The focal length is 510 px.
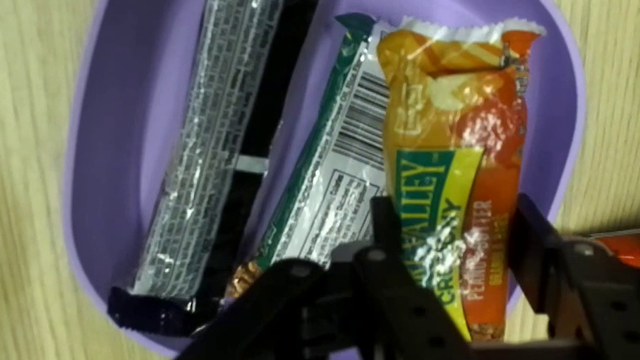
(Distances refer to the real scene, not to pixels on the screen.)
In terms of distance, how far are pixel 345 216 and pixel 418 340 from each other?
113mm

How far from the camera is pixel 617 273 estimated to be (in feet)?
0.360

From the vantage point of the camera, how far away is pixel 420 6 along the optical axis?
204 millimetres

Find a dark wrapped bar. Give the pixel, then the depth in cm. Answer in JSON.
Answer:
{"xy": [217, 121], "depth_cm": 18.8}

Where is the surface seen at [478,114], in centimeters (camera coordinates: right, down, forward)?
(4.3, -1.8, 13.7)

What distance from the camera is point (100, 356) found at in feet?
0.813

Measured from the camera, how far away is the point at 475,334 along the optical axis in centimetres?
16.0

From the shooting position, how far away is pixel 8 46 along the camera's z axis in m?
0.207

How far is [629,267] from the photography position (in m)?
0.114

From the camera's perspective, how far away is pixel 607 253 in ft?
0.390

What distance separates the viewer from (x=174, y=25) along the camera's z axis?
20.3 centimetres

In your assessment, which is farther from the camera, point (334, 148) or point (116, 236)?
point (116, 236)

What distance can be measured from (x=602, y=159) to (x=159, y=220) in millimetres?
194

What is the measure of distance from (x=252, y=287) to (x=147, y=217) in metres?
0.124

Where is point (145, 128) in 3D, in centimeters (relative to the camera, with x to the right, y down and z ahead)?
(-7.0, -2.1, 21.4)

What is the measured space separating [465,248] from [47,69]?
6.81 inches

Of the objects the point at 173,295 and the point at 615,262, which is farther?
the point at 173,295

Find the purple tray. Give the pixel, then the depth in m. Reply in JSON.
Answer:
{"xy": [137, 66], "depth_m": 0.201}

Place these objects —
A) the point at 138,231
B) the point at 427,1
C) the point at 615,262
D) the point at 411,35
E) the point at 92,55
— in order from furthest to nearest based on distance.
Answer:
1. the point at 138,231
2. the point at 427,1
3. the point at 92,55
4. the point at 411,35
5. the point at 615,262
